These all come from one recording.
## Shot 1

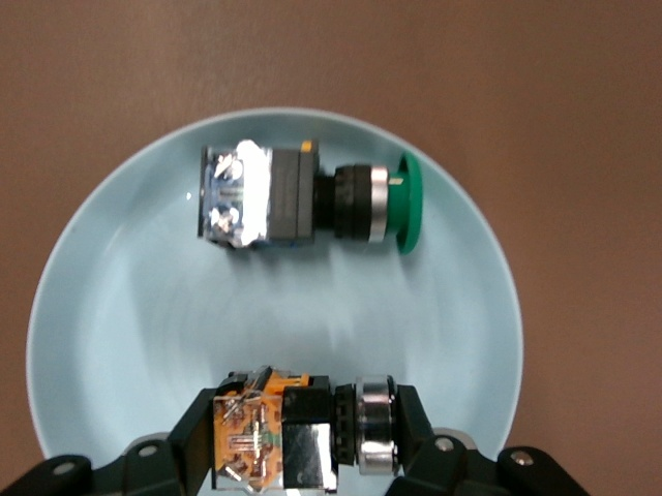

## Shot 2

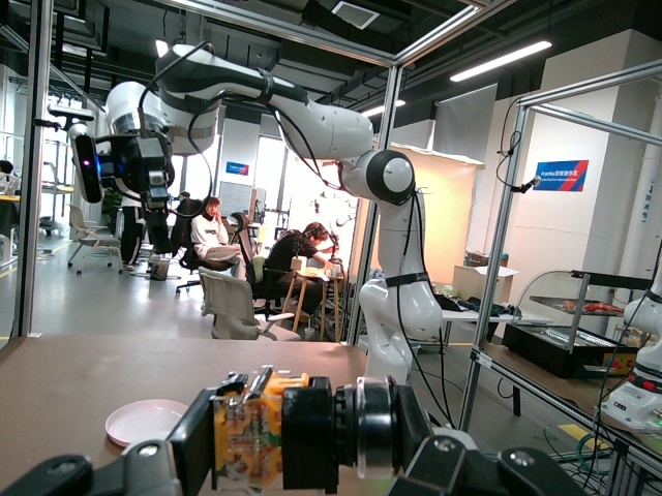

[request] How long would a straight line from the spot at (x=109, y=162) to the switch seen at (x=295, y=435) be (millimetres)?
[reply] 586
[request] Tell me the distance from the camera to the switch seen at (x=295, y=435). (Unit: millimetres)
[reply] 131
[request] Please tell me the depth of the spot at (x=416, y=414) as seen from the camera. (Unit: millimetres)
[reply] 132
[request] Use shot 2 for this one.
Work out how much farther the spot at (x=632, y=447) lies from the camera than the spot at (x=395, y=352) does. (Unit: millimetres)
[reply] 256
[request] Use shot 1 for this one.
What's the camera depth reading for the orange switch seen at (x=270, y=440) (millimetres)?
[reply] 134
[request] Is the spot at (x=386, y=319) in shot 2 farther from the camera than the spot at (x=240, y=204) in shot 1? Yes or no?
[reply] yes
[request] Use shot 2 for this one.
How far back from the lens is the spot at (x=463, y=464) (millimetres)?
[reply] 104
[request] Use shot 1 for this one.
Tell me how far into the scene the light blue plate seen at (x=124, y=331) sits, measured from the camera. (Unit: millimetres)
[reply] 160
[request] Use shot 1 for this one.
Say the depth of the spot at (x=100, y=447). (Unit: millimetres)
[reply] 155
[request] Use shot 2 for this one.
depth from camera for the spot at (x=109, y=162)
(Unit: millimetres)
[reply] 584
